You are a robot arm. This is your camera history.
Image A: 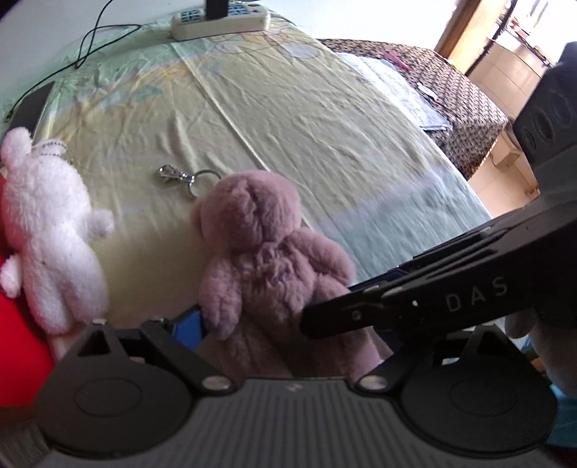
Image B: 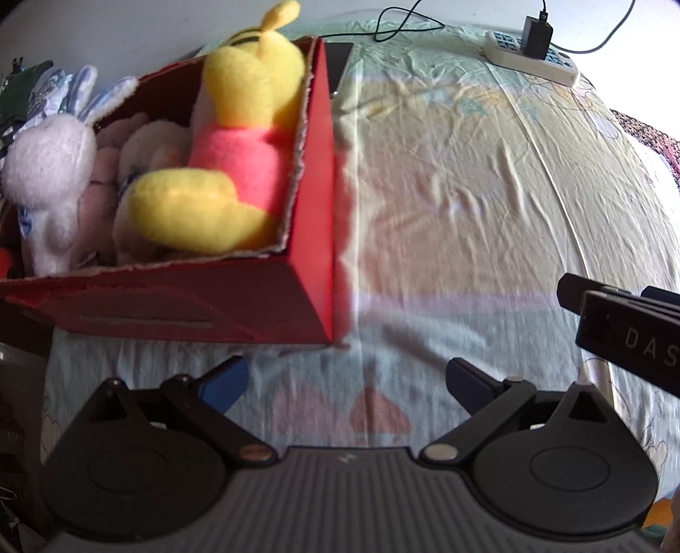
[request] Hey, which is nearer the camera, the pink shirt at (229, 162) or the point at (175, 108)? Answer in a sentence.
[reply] In this photo, of the pink shirt at (229, 162) and the point at (175, 108), the one closer to the camera is the pink shirt at (229, 162).
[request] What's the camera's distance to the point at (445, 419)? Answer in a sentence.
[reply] Relative to the camera, the point at (445, 419) sits at a depth of 19.8 cm.
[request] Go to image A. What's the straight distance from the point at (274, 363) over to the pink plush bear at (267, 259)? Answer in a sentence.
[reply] The real-world distance between the point at (274, 363) and the pink plush bear at (267, 259) is approximately 5.5 cm.
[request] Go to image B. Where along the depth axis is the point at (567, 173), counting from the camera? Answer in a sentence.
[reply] The distance between the camera and the point at (567, 173) comes out to 28.1 cm.
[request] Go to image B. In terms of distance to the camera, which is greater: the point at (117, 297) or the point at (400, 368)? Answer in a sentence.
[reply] Between the point at (400, 368) and the point at (117, 297), the one that lies farther from the camera is the point at (400, 368).
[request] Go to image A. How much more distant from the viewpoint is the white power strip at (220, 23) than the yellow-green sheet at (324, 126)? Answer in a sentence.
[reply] With the yellow-green sheet at (324, 126) set to zero depth, the white power strip at (220, 23) sits at 5.0 cm.
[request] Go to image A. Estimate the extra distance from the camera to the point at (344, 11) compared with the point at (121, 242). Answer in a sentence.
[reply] The difference in camera distance, the point at (344, 11) minus the point at (121, 242), is 40.0 cm.
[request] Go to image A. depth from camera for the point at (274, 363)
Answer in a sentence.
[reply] The point at (274, 363) appears at a camera distance of 12.9 cm.
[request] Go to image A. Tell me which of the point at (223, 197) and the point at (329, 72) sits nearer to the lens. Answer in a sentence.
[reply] Of the point at (223, 197) and the point at (329, 72), nearest the camera position is the point at (223, 197).
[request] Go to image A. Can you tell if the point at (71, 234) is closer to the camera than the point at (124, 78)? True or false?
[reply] true
